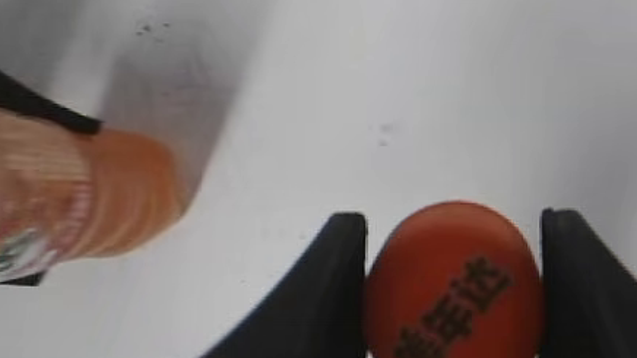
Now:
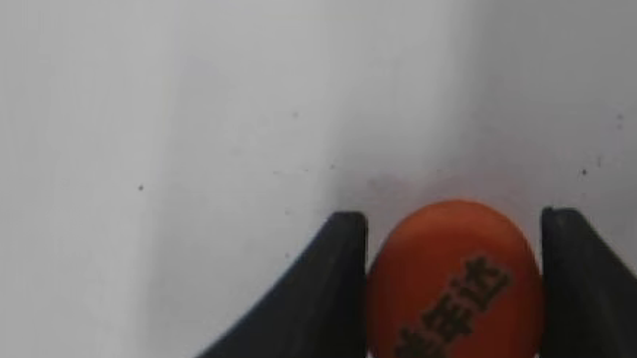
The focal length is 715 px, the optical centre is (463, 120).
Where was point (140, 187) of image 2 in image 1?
[328, 65]
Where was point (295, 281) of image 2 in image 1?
on the gripper
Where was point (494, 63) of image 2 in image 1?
[472, 49]
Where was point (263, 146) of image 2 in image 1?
[379, 60]
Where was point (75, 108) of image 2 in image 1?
[310, 30]
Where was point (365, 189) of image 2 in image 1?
[414, 84]
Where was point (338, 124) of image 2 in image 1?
[408, 58]
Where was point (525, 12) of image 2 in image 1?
[487, 32]
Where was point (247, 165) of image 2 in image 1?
[371, 66]
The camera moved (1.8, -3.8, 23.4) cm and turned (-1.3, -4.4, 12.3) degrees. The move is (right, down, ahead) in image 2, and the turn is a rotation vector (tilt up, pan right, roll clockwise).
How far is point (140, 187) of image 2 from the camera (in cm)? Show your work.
In image 1: (328, 65)
Lens distortion: small
Without the rotation = (328, 65) rotated by (1.3, 4.4, -12.3) degrees = (373, 73)
Shift in x = 373 − 140 = 233 px
Pixels from centre = 373 − 463 = -90 px
Depth = (focal length × move right − pixels from centre × move ahead) ÷ shift = (715 × 1.8 − (-90) × 23.4) ÷ 233 = (1287 − (-2106)) ÷ 233 = 3393 ÷ 233 = 14.6 cm
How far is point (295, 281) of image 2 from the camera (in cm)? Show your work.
In image 1: it moves with the camera, so can't triangulate
Estimated depth ≈ 9.4 cm
